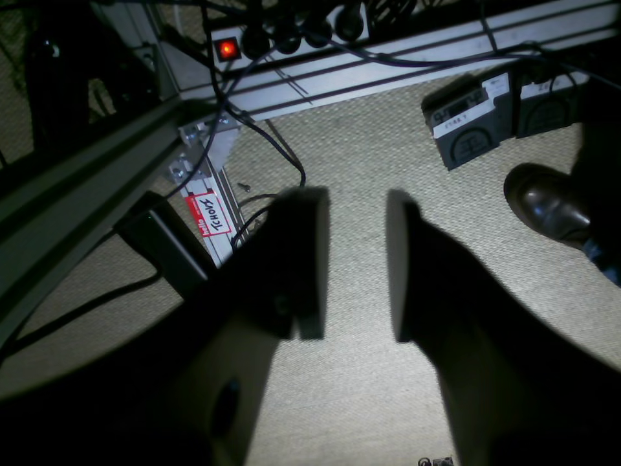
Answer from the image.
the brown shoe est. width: 115 millimeters
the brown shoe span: 166 millimeters
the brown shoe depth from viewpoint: 635 millimeters
